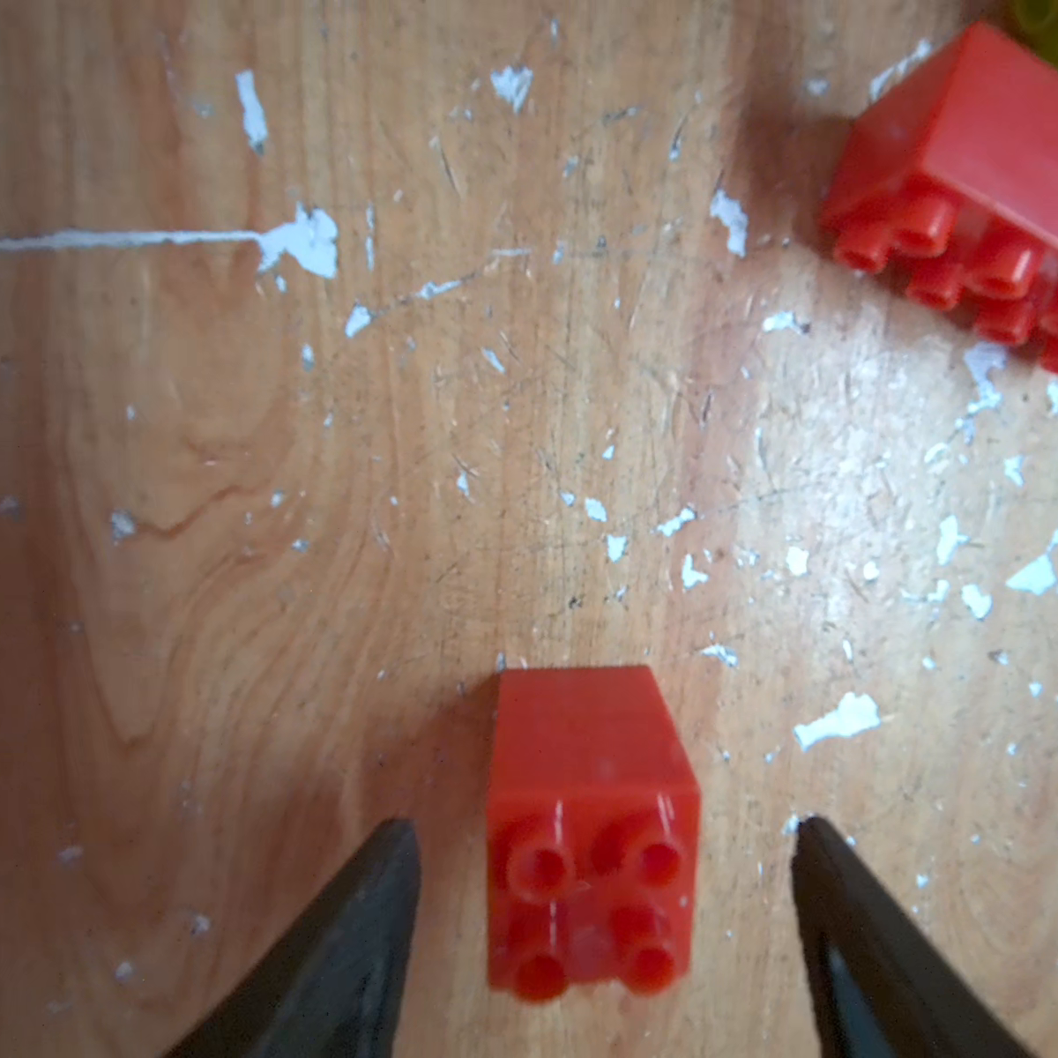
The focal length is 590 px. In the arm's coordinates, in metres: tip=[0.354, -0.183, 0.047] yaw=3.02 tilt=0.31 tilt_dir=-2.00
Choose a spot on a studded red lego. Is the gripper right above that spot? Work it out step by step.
Studded red lego: pixel (1041, 211)
Where the gripper would land: (601, 847)
Error right in the picture ≈ 0.068 m
Error up in the picture ≈ 0.093 m
Picture right, in the arm's axes = (cos(yaw), sin(yaw)) = (cos(3.02), sin(3.02)) = (-0.993, 0.121)
Picture up, in the arm's axes = (-sin(yaw), cos(yaw)) = (-0.121, -0.993)
Move = error right × picture right + error up × picture up = 0.068 × (-0.993, 0.121) + 0.093 × (-0.121, -0.993) = (-0.079, -0.084) m
New position = tip + move = (0.354, -0.183) + (-0.079, -0.084) = (0.275, -0.267) m
Distance to move = √((-0.079)² + (-0.084)²) = 0.115 m
Lined up (within 0.02 m)? 0.115 ≥ 0.02, so no
